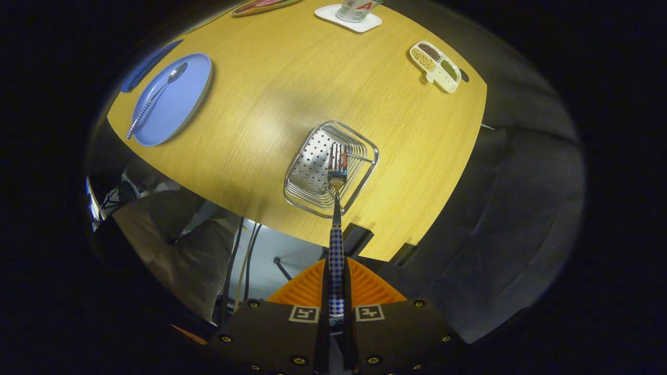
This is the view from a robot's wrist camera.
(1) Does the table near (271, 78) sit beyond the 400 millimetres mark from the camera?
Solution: No
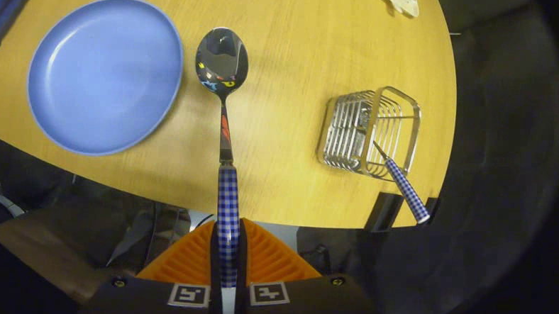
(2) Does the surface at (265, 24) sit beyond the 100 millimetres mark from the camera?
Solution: Yes
